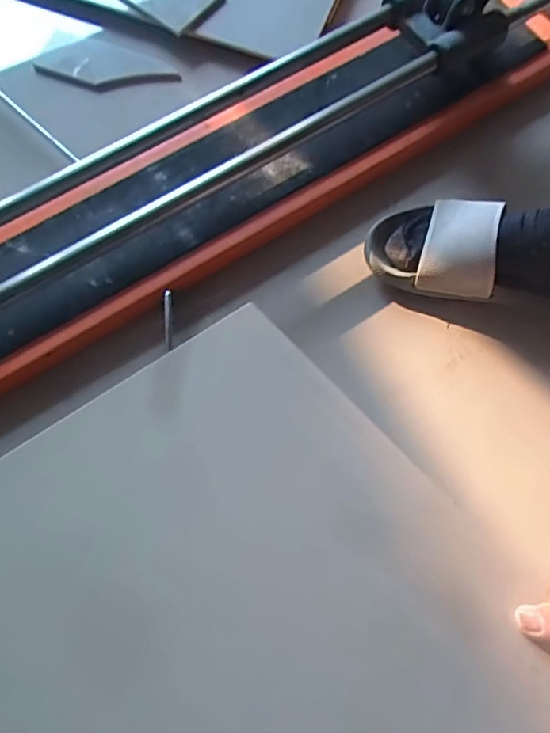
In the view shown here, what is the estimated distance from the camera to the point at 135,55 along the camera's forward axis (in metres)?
0.61

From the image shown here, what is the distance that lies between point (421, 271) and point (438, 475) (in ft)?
0.69

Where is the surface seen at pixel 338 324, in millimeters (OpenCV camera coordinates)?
(68, -46, 524)

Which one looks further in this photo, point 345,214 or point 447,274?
point 345,214

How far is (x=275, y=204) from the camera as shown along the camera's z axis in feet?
1.74

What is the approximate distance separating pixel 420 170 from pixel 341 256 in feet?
0.49

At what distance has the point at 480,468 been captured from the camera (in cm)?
48.6

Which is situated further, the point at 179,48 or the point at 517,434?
the point at 179,48

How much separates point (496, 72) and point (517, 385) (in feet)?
1.21

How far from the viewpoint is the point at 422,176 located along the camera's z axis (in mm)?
580

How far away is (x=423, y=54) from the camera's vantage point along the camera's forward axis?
0.52 metres

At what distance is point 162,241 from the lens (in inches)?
19.96

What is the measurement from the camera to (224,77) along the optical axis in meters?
0.61

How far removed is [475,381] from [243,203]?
314 mm

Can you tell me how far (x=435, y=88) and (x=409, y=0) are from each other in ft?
0.30

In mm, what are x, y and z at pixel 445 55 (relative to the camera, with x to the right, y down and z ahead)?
(180, -329, 512)

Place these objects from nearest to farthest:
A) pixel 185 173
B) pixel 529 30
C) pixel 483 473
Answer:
pixel 483 473 → pixel 185 173 → pixel 529 30

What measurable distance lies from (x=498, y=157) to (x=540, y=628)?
521 millimetres

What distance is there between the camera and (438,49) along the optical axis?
0.51m

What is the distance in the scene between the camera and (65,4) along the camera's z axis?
2.102 ft

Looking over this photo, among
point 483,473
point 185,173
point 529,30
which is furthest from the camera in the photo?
point 529,30

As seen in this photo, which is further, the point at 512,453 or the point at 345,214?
the point at 345,214

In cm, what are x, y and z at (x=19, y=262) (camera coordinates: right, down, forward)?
(-26.9, -11.0, 51.1)
